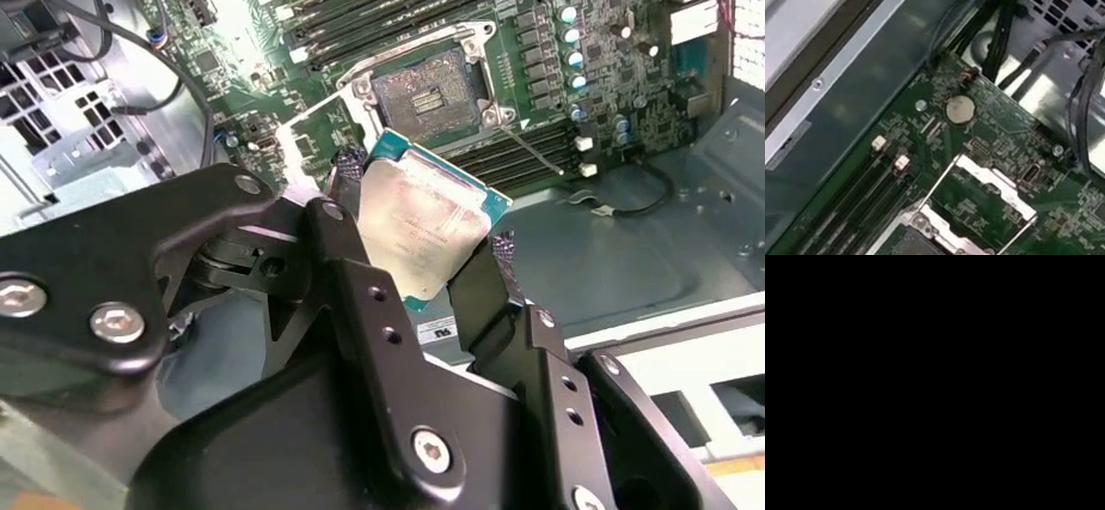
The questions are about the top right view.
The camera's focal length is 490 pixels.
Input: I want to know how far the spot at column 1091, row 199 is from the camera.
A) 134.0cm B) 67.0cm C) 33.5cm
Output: C)
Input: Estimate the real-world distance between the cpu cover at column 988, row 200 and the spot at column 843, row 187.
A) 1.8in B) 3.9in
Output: B)
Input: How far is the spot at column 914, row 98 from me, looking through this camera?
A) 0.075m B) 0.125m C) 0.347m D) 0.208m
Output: C)
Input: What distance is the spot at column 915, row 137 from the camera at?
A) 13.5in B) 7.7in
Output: A)
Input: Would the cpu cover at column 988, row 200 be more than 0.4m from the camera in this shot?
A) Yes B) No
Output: B)
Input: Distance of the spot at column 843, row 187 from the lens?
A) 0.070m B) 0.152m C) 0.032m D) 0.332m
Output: D)
